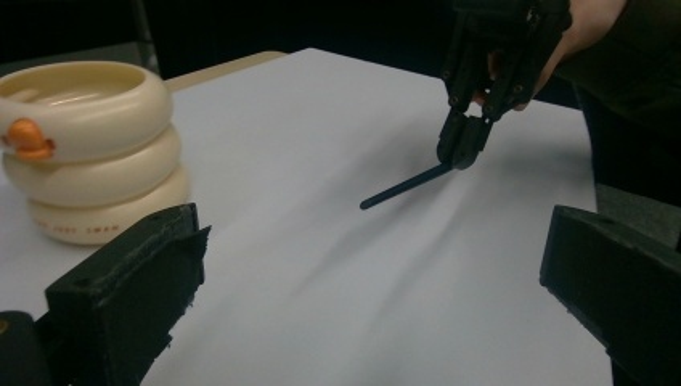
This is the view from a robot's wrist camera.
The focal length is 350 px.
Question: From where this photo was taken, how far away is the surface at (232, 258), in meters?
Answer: roughly 0.245 m

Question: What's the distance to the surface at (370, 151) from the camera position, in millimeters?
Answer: roughly 380 mm

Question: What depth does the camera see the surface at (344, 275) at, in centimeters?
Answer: roughly 24.2 cm

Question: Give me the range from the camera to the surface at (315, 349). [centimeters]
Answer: roughly 19.8 cm

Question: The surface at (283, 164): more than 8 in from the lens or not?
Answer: yes

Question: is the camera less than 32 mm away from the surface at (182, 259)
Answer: no

